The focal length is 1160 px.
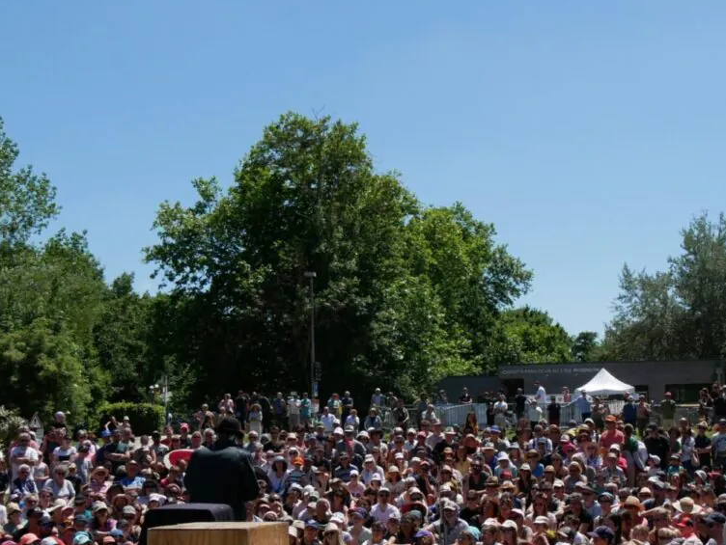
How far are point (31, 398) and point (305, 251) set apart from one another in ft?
42.9

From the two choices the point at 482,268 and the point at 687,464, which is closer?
the point at 687,464

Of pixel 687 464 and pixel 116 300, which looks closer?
pixel 687 464

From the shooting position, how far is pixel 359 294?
44772mm

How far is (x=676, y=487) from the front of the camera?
16897mm

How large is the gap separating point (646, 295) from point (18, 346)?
1351 inches

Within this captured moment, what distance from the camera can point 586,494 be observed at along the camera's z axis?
15.5m

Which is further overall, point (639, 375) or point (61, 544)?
point (639, 375)

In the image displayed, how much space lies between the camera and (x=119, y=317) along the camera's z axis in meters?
74.2

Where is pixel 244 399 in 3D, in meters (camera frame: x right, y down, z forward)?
(-3.15, 3.43, 31.25)

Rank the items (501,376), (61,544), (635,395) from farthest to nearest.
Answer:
1. (501,376)
2. (635,395)
3. (61,544)

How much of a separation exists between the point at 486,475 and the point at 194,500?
11.7 meters

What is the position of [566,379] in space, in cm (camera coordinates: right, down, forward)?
(735, 388, 4135)

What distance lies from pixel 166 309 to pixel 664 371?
20068mm

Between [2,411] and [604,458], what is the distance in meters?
19.2

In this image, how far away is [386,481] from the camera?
18.2 m

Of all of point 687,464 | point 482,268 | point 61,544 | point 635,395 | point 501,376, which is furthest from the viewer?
point 482,268

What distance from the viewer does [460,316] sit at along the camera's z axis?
6853cm

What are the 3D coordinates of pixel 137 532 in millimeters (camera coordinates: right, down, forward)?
(-2716, 3156, 14150)

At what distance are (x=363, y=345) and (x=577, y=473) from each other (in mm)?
27005

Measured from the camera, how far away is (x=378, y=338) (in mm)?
44811

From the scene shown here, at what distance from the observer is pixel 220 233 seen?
46.7 meters

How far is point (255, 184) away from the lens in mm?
46253
